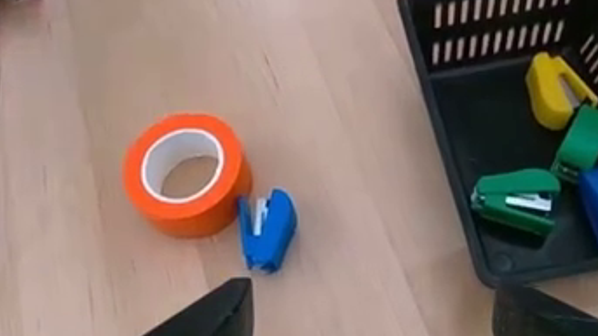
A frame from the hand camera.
Is there more horizontal room between the orange tape roll and the right edge of the photo than between it and the left edge? -> yes
Should someone behind the camera, looking the same way, grab the orange tape roll with their right or left hand if they want to reach across their body? -> right
